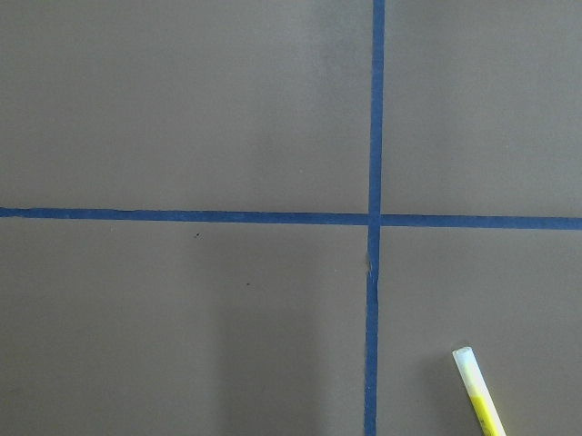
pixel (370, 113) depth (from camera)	0.372 meters
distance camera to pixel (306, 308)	0.370 meters
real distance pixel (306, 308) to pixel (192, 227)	0.127 meters
